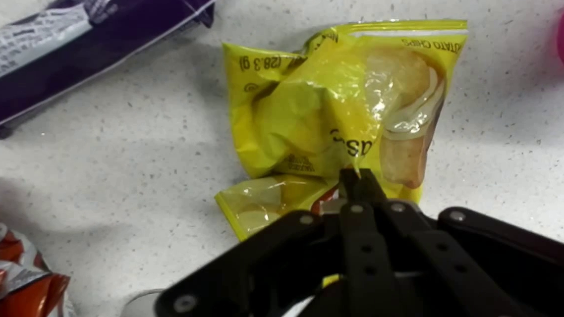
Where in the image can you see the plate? I can't find the plate in this picture.
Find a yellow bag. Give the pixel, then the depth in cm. (312, 114), 16.0 centimetres
